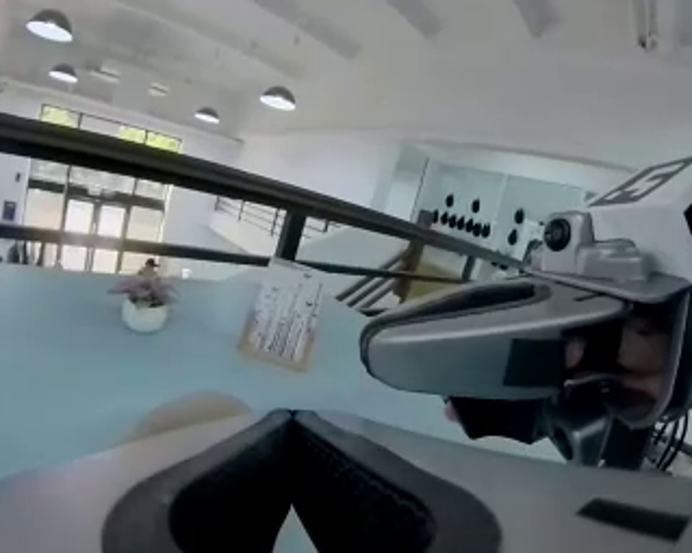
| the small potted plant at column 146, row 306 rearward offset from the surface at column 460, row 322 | 24 cm |
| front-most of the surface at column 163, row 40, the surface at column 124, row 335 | the surface at column 124, row 335 |
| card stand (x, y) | column 291, row 317 |
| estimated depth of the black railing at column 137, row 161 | 57 cm |
